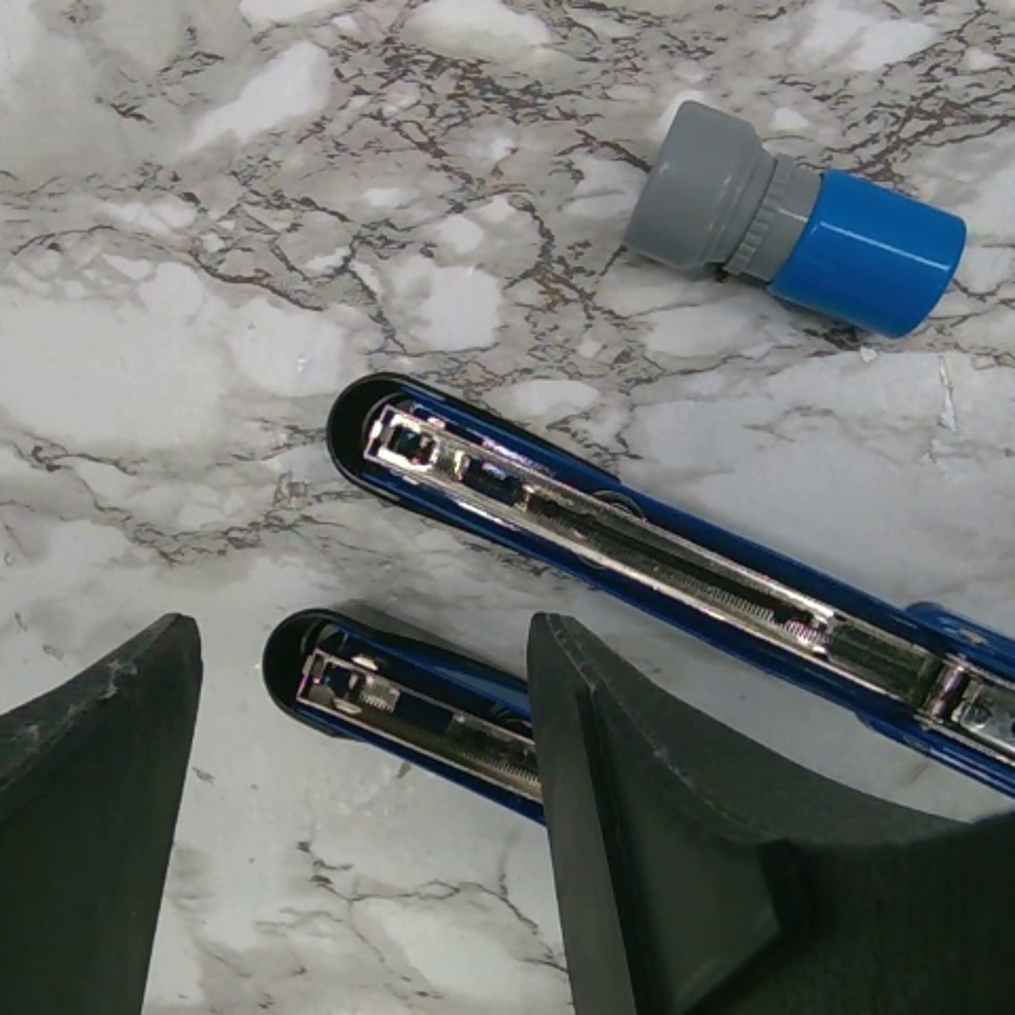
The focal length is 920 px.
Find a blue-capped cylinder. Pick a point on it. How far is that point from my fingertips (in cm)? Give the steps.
Where the fingertips would meet: at (367, 634), depth ≈ 14.9 cm
Blue-capped cylinder: at (849, 248), depth ≈ 18.6 cm
Ahead = object depth − fingertip depth = 18.6 − 14.9 = 3.7 cm
Right of the fingertips ≈ 9.6 cm
Down from the fingertips ≈ -7.4 cm
Total distance = √(ahead² + right² + down²) = √(3.7² + 9.6² + (-7.4)²) = 12.7 cm
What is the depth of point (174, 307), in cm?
24.0
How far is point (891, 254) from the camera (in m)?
0.18
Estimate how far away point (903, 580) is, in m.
0.21
